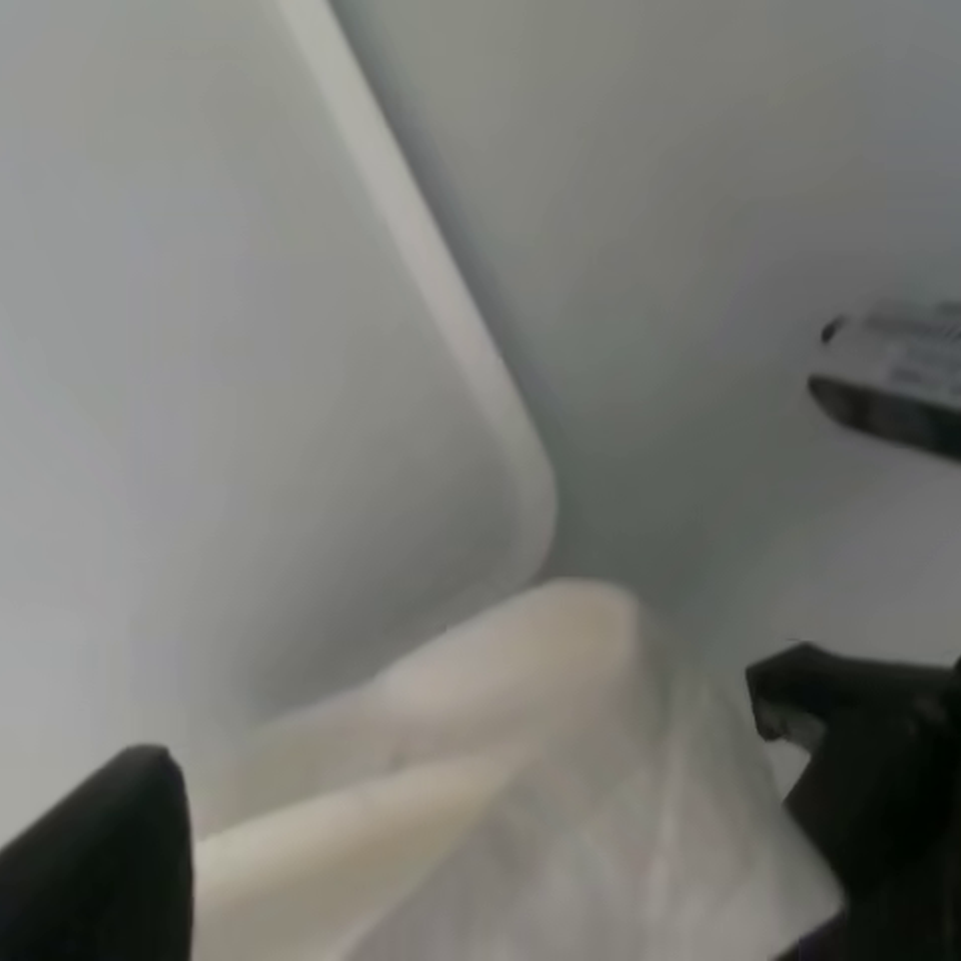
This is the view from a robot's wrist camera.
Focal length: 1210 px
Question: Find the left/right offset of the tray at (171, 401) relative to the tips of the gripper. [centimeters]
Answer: 9.0 left

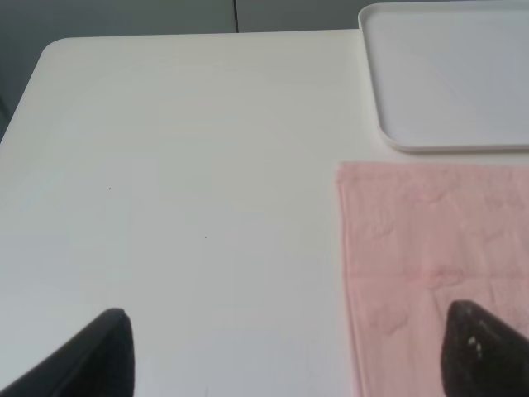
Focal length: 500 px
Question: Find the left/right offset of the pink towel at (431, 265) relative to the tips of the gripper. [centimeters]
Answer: 13.1 right

